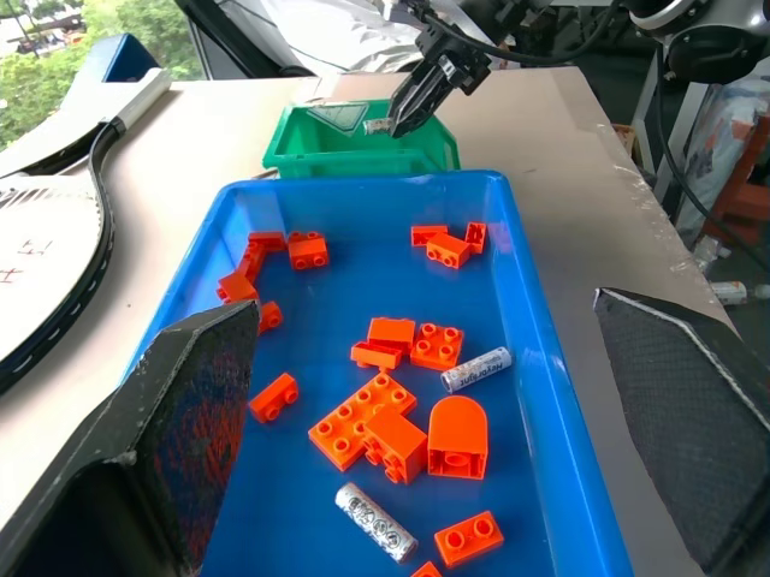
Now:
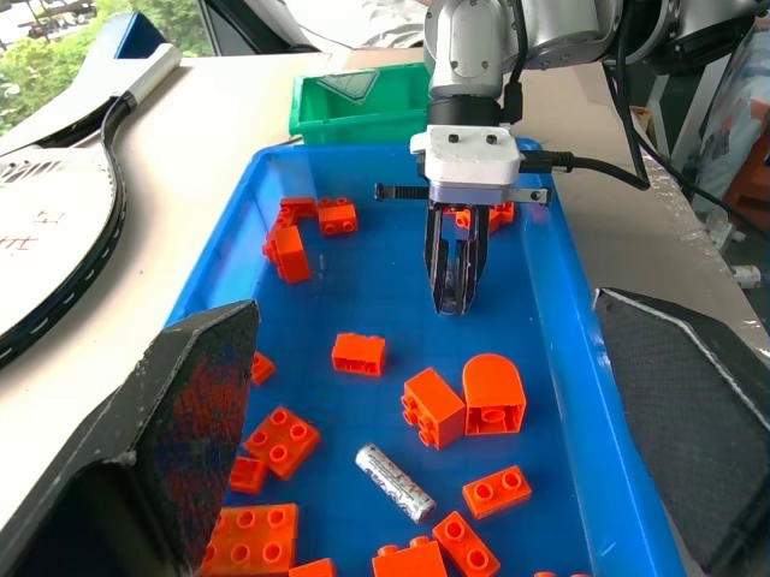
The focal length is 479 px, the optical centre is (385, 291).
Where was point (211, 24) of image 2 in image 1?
[201, 47]
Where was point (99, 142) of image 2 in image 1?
[86, 169]
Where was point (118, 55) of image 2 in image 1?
[107, 78]
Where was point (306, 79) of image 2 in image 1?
[295, 109]
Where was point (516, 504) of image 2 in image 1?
[488, 551]
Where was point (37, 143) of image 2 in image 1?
[24, 170]
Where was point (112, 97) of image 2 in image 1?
[101, 123]
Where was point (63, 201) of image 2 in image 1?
[48, 231]
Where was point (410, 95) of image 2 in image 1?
hidden
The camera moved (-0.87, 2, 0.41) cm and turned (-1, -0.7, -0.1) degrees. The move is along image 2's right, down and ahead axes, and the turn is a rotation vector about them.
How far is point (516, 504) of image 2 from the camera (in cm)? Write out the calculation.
In image 1: (488, 551)
Lens distortion: small
Corrected for the turn = (488, 551) rotated by (1, 0.7, 0.1) degrees = (493, 541)
Disparity in y = 541 - 504 = 37 px
Pixels from centre = 541 - 291 = 250 px
Depth = (focal length * move down - pixels from centre * move ahead) / disparity = (479 * 2 - 250 * 0.41) / 37 = (958 - 102.5) / 37 = 855.5 / 37 = 23.1 cm
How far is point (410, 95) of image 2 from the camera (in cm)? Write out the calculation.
In image 1: hidden, so can't triangulate
Depth: about 46.9 cm
